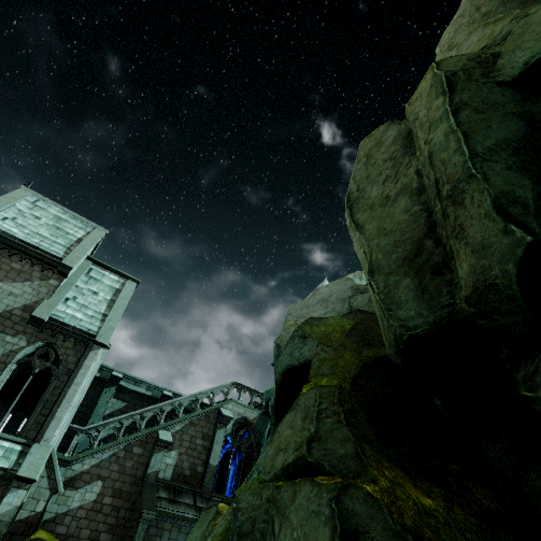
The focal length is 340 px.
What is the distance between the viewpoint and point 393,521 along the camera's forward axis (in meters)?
3.20

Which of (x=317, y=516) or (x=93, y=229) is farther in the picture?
(x=93, y=229)

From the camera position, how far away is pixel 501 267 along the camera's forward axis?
3.40 metres

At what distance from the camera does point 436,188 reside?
466 centimetres

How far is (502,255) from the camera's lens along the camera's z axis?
3.41m

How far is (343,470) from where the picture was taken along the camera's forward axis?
4166mm

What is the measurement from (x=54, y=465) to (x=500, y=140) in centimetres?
1887

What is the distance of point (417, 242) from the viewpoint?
4.87m

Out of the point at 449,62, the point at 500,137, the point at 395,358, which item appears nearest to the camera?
the point at 500,137

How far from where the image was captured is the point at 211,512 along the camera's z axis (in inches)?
233

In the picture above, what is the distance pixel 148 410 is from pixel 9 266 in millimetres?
10408

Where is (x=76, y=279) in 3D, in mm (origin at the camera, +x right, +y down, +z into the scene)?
(-11494, 570, 20796)

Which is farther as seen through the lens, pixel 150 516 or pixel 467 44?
pixel 150 516

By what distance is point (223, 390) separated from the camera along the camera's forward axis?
71.3 ft

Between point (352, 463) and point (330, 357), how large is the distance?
240cm

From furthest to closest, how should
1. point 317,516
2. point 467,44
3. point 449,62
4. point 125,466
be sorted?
point 125,466, point 467,44, point 449,62, point 317,516

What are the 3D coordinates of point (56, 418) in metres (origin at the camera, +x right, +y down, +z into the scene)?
(-9.58, 6.71, 15.39)

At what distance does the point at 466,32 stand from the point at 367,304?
7.55 meters

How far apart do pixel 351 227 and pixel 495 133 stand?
300cm

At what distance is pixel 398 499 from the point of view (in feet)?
11.7

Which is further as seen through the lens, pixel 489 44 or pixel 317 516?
pixel 489 44

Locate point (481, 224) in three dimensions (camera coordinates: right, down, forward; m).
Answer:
(2.31, -0.50, 3.74)

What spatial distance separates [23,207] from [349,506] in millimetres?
24609
